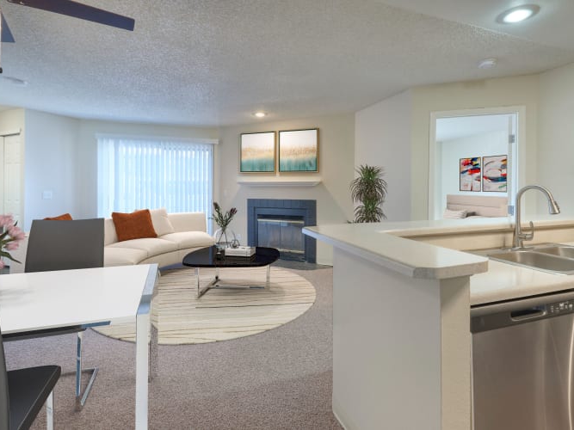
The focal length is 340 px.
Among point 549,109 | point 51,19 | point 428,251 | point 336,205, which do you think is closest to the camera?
point 428,251

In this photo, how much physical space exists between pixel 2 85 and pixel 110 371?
402 centimetres

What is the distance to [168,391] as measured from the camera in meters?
2.01

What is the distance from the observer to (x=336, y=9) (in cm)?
232

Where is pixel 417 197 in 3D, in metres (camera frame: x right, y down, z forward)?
(1.57, -0.21, 4.06)

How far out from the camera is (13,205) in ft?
18.3

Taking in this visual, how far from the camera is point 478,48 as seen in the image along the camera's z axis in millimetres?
2943

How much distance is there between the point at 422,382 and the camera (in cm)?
107

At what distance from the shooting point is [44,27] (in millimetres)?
2664

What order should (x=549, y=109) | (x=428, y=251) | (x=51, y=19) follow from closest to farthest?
1. (x=428, y=251)
2. (x=51, y=19)
3. (x=549, y=109)

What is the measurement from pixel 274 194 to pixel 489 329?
5.23 m

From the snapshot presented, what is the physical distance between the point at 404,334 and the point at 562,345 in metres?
0.58

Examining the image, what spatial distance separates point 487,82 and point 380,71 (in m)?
1.29

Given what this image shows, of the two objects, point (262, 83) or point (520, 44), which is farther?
point (262, 83)

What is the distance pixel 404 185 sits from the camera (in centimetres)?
421

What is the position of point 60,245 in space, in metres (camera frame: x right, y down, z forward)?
(-1.43, 0.19, 2.18)

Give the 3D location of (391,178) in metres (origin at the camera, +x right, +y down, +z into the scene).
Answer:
(1.39, -0.49, 4.51)

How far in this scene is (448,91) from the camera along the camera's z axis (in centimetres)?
392

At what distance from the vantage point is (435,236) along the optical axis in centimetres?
180

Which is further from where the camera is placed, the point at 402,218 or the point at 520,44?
the point at 402,218

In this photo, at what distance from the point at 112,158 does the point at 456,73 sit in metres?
5.67

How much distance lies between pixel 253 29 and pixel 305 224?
3.72m
